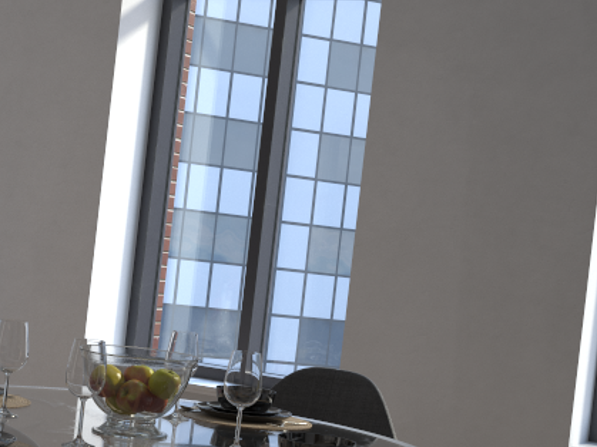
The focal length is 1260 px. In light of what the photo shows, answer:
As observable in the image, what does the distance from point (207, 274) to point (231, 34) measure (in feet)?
3.83

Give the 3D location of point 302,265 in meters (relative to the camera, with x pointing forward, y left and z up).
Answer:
(5.93, -0.02, -0.20)

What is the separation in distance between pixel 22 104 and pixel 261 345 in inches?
64.3

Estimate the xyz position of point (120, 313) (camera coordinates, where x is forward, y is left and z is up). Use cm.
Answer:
(612, 86, -44)

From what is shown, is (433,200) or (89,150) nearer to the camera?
(433,200)

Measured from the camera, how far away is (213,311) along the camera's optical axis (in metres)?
6.12

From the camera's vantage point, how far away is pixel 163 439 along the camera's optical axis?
2.80 meters

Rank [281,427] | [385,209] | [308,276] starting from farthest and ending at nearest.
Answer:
[308,276] → [385,209] → [281,427]

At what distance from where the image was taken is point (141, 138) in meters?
6.16

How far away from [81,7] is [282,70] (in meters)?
0.99

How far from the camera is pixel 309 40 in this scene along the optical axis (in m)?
6.00

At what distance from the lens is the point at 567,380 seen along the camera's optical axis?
4878 mm

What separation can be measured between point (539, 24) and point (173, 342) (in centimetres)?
253

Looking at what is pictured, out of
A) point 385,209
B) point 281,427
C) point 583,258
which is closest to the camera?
point 281,427

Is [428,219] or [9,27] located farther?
[9,27]

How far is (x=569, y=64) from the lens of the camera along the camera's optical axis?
196 inches

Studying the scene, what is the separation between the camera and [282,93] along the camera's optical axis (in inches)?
235

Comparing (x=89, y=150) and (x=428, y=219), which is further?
(x=89, y=150)

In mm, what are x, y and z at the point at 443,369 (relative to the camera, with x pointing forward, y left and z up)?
(5104, -590, -594)

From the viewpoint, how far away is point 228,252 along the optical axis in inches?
240

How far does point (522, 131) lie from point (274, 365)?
1708 mm

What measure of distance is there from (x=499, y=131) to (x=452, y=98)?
25cm

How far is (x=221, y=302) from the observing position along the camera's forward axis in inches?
240
